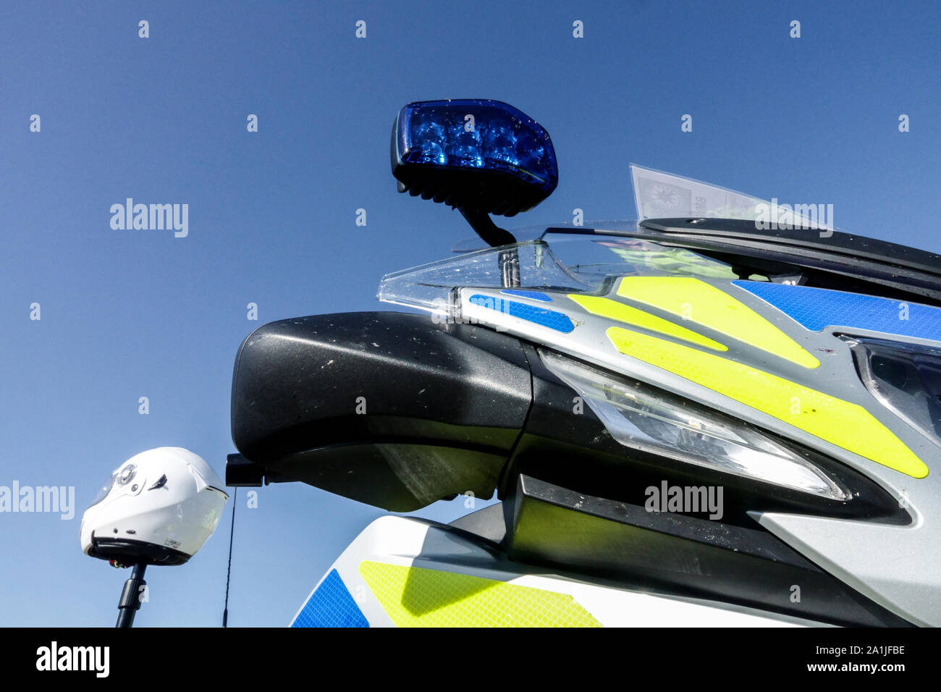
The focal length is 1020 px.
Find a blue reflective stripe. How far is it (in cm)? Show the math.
Position in the image: (526, 312)
Edges: (470, 297), (574, 326)
Apparent size = √((574 - 470)² + (326 - 297)²) = 108 px
Real size ≈ 9.6 cm
Depth = focal length × real size / apparent size = 1020 × 9.6 / 108 = 90.7 cm
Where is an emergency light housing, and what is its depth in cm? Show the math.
Position in the image: (473, 155)
Edges: (394, 138), (557, 174)
Apparent size = √((557 - 394)² + (174 - 138)²) = 167 px
Real size ≈ 16.3 cm
Depth = focal length × real size / apparent size = 1020 × 16.3 / 167 = 99.6 cm
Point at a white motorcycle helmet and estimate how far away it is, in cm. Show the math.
Position in the image: (153, 509)
Edges: (82, 547), (217, 478)
Apparent size = √((217 - 82)² + (547 - 478)²) = 152 px
Real size ≈ 24.7 cm
Depth = focal length × real size / apparent size = 1020 × 24.7 / 152 = 165.8 cm
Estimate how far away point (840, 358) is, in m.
0.889
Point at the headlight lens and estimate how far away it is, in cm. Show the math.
Position in the image: (687, 429)
Edges: (543, 362), (847, 497)
Apparent size = √((847 - 543)² + (497 - 362)²) = 333 px
Real size ≈ 28.1 cm
Depth = focal length × real size / apparent size = 1020 × 28.1 / 333 = 86.1 cm
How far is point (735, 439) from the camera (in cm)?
85.6
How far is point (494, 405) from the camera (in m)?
0.853
